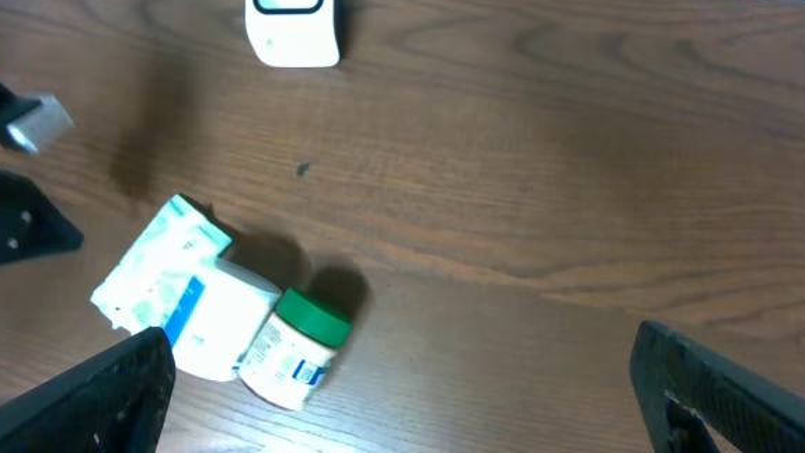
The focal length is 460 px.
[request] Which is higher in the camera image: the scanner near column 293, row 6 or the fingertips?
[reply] In the camera image, the scanner near column 293, row 6 appears higher than the fingertips.
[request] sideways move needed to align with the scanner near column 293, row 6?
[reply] 10.0 centimeters to the left, more or less.
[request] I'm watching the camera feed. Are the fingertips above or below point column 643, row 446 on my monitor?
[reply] The fingertips appear above point column 643, row 446 in the 2D image.
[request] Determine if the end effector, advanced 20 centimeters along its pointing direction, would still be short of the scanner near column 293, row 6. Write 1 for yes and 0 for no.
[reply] 1
